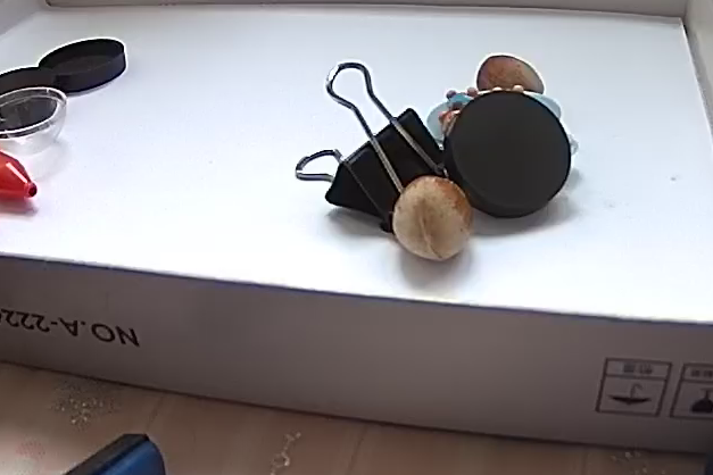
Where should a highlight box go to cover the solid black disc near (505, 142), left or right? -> right
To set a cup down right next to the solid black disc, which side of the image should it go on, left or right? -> right
